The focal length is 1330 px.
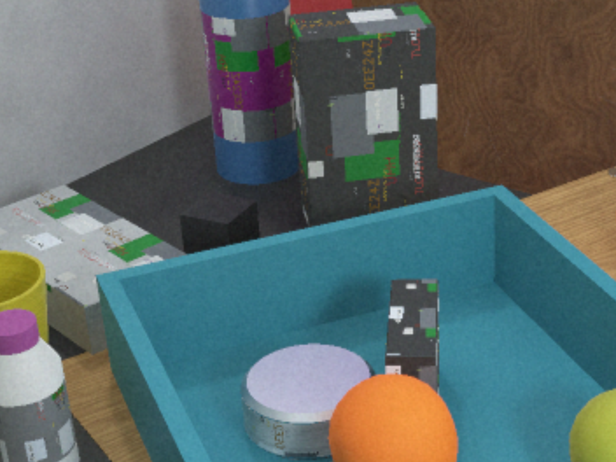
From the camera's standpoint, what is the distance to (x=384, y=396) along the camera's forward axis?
73.1 cm

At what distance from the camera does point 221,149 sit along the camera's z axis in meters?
1.171

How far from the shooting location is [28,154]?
3.776 feet

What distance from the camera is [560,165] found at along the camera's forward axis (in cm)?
138.3

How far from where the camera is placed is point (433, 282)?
0.849 metres

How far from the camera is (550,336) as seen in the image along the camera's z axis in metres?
0.912

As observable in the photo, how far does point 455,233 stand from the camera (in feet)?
3.131
